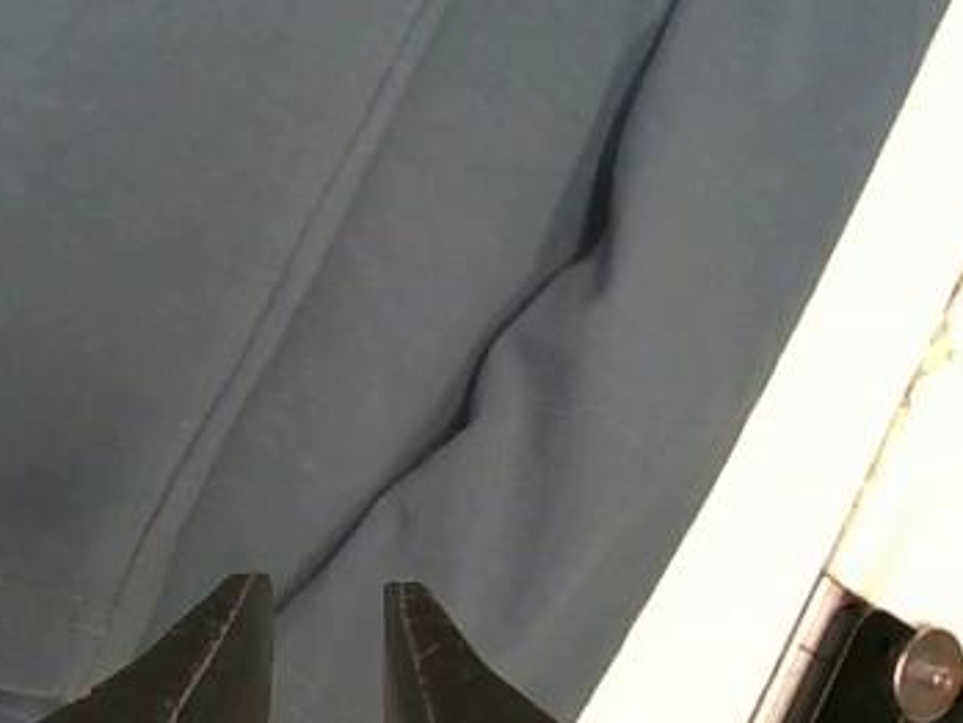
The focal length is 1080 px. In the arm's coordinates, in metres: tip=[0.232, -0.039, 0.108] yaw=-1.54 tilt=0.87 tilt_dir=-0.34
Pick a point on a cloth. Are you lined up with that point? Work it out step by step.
Cloth: at (51, 216)
Where the gripper would land if it went straight down: (173, 521)
Gap right in the picture ~ -0.025 m
Gap up in the picture ~ 0.063 m
Picture right, in the arm's axes = (cos(yaw), sin(yaw)) = (cos(-1.54), sin(-1.54)) = (0.031, -1.000)
Picture up, in the arm's axes = (-sin(yaw), cos(yaw)) = (1.000, 0.031)
Move = gap right * picture right + gap up * picture up = -0.025 * (0.031, -1.000) + 0.063 * (1.000, 0.031) = (0.062, 0.027) m
New position = tip + move = (0.232, -0.039) + (0.062, 0.027) = (0.294, -0.012) m
Distance to move = sqrt(0.062**2 + 0.027**2) = 0.068 m
Lined up (within 0.02 m)? 0.068 >= 0.02, so no
